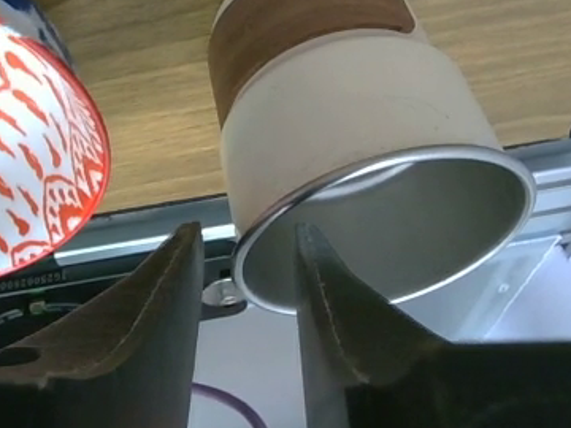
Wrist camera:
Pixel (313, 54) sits 0.148 m from the camera.
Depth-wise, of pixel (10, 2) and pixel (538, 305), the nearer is pixel (10, 2).
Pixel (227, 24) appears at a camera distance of 0.175 m.
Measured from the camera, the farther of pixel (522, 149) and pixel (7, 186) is pixel (522, 149).
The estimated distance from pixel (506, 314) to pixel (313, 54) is 0.384 m.
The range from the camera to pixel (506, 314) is 0.479 m.
